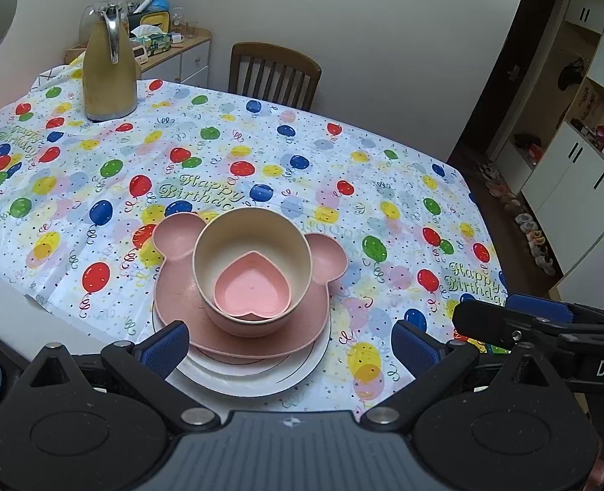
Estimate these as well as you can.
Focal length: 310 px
Query: Tell me the distance from the viewpoint to the balloon-print cloth @ (379,203). Report lengths in cm.
Result: 59.3 cm
Query: I'd like the distance from the camera to the pink heart-shaped dish @ (251,289). Report lengths in cm.
Result: 31.8 cm
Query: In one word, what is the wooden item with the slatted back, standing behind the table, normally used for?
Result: Sitting
Query: distance the wooden chair @ (273,73) and the cream bowl @ (226,241)
Report lengths in cm.
Result: 124.6 cm
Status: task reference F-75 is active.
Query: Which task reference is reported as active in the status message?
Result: The active task reference is F-75.
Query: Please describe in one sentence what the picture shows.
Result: A robotic gripper is positioned before a table on which a bowl, a pink bear-eared plate and other dishes are stacked, with a gold jug and a wooden chair further back.
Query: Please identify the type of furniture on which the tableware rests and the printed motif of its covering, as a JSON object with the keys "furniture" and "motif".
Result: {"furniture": "table", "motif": "balloons"}
